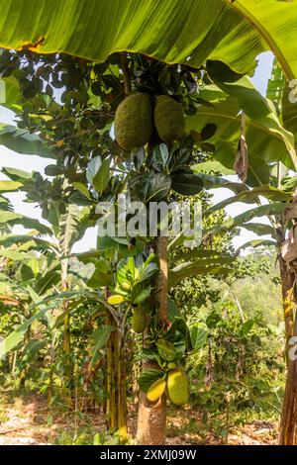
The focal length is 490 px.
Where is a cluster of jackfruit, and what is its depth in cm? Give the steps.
Location: (145, 121)
Endpoints: (115, 126), (183, 115)
Size in pixels = √((183 - 115)² + (126 - 115)²) = 69 px
Physical size ≈ 41.9 cm
Distance from the camera = focal length · physical size / size in pixels = 490 · 41.9 / 69 = 297.6 cm
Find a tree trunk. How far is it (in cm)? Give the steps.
Location: (145, 406)
Endpoints: (150, 443), (164, 237)
Size in pixels = √((164 - 150)² + (443 - 237)²) = 206 px
Physical size ≈ 121.1 cm
Distance from the camera = focal length · physical size / size in pixels = 490 · 121.1 / 206 = 288.1 cm
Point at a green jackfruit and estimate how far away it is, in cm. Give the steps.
Location: (134, 122)
Endpoints: (129, 150), (139, 93)
Size in pixels = √((139 - 129)² + (150 - 93)²) = 58 px
Physical size ≈ 35.4 cm
Distance from the camera = focal length · physical size / size in pixels = 490 · 35.4 / 58 = 299.1 cm
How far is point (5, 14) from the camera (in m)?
2.824
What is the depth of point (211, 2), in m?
3.169
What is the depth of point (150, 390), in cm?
286.3
